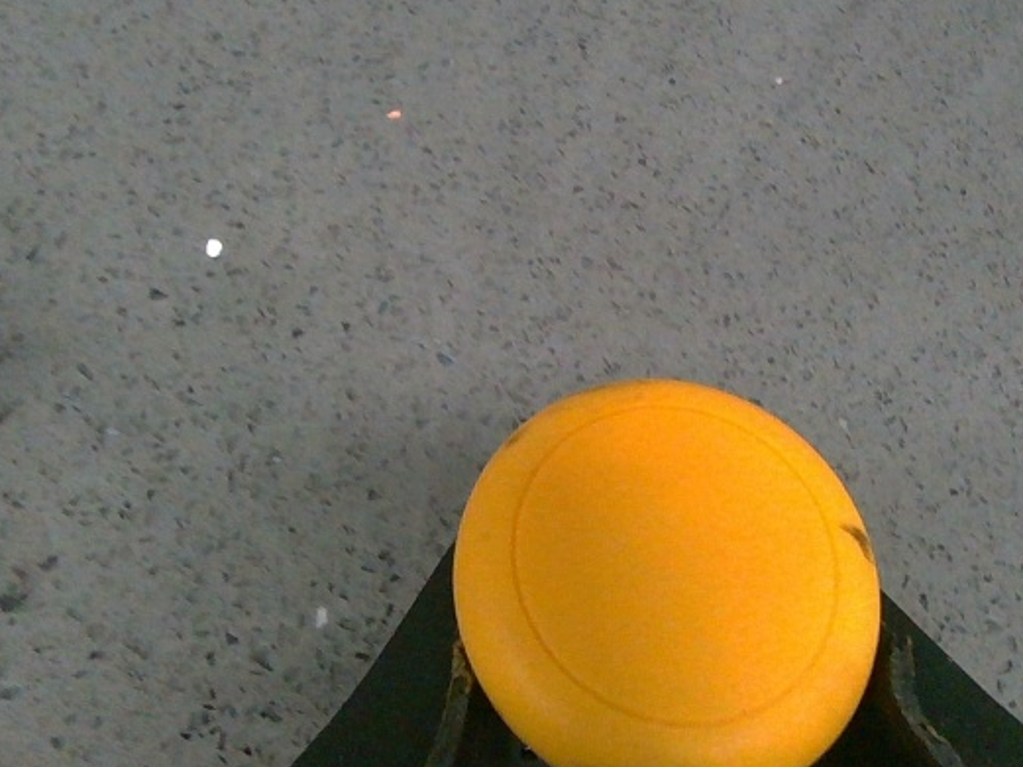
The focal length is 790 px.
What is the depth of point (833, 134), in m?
0.24
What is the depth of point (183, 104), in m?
0.20
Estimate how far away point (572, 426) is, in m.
0.08
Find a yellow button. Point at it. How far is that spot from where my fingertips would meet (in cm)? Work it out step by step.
Where the fingertips would meet: at (630, 485), depth ≈ 10.2 cm
Yellow button: at (668, 589), depth ≈ 6.6 cm
Forward = object depth - fingertip depth = 6.6 - 10.2 = -3.6 cm
Right of the fingertips ≈ 0.0 cm
Down from the fingertips ≈ 0.2 cm
Distance = sqrt(forward^2 + right^2 + down^2) = sqrt((-3.6)^2 + 0.0^2 + 0.2^2) = 3.6 cm
